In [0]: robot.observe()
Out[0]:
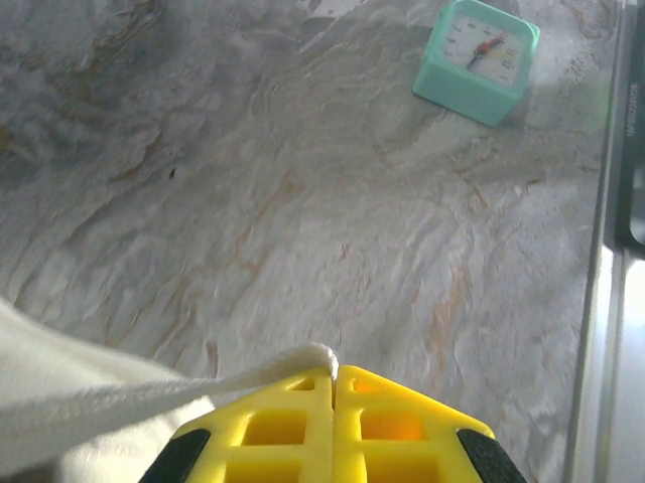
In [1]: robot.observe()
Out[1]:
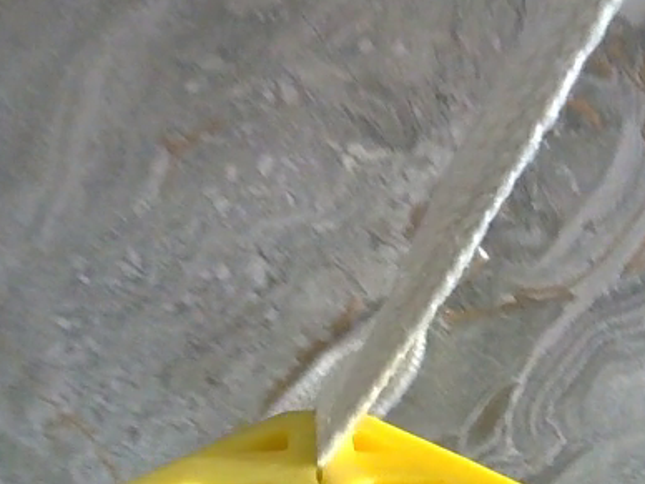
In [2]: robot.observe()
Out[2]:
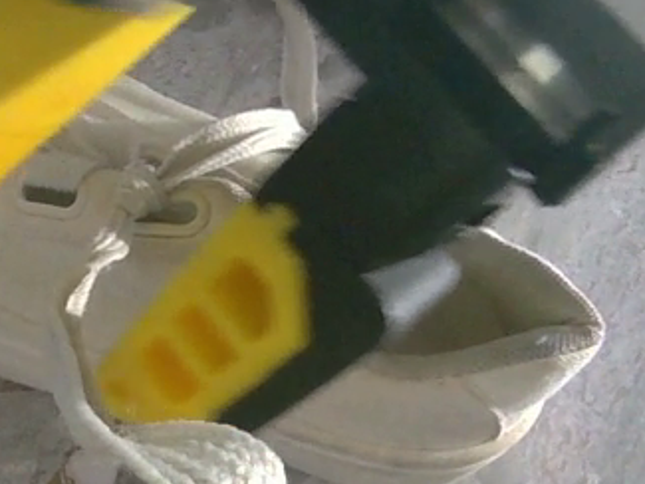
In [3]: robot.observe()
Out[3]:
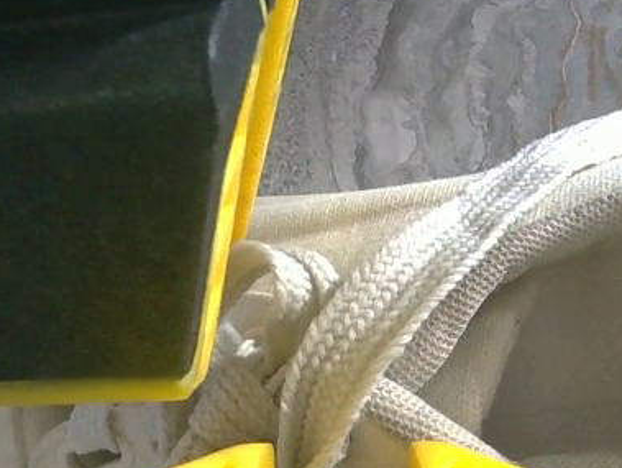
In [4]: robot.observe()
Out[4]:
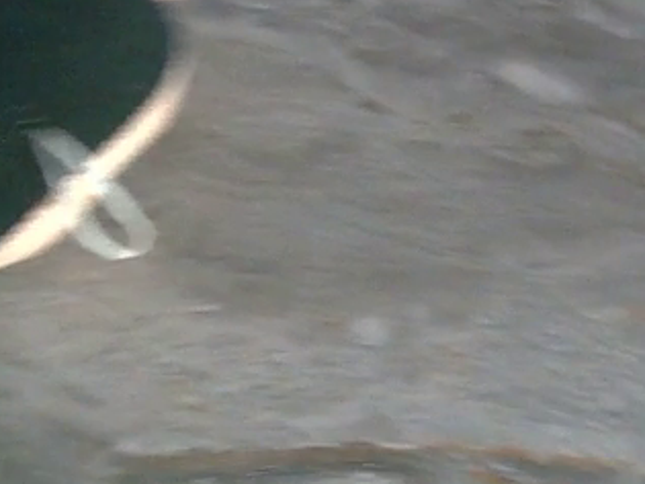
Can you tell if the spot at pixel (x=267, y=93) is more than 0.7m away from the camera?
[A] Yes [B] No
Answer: [B] No
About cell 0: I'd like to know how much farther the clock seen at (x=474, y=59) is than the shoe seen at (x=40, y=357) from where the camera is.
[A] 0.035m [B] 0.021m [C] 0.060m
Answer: [C] 0.060m
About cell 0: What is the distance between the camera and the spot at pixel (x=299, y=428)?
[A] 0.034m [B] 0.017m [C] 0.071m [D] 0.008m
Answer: [C] 0.071m
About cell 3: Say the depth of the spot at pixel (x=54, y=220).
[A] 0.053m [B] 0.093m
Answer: [A] 0.053m
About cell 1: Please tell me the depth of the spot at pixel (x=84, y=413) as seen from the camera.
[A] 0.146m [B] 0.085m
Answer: [A] 0.146m
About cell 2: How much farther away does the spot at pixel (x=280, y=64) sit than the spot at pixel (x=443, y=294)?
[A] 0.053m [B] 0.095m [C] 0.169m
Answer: [B] 0.095m
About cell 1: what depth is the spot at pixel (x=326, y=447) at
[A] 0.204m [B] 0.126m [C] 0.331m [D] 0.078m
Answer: [D] 0.078m
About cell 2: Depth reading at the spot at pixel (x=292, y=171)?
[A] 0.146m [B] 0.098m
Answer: [B] 0.098m
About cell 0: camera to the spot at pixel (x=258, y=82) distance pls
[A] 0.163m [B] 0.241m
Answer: [B] 0.241m
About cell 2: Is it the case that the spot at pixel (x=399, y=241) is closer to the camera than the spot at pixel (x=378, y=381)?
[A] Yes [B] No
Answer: [A] Yes
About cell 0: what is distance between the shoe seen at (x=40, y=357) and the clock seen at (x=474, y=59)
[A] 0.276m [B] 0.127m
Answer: [A] 0.276m
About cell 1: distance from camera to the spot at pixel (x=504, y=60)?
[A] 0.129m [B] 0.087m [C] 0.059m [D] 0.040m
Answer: [A] 0.129m
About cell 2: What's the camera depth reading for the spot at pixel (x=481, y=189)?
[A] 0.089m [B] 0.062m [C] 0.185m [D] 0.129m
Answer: [A] 0.089m
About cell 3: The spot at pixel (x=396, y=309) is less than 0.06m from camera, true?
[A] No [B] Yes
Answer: [A] No
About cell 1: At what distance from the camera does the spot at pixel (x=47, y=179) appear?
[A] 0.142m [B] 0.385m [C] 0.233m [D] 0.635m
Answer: [A] 0.142m
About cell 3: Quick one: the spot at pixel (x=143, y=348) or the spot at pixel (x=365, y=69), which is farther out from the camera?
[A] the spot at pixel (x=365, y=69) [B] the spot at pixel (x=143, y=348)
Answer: [A] the spot at pixel (x=365, y=69)
